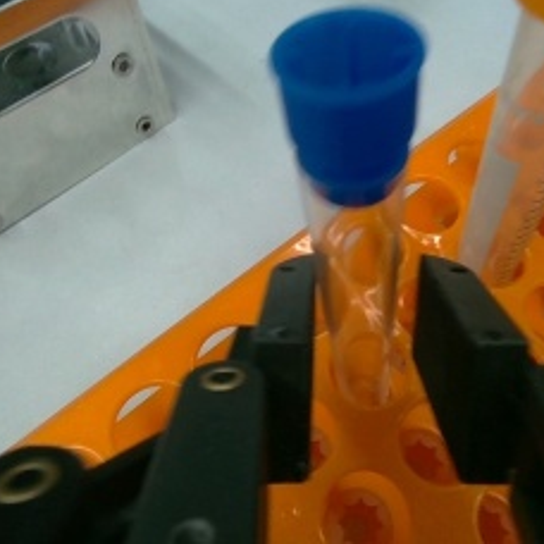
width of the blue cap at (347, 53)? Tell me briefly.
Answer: 0.5 inches
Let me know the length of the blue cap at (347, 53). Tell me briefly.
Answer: Around 0.7 inches long.
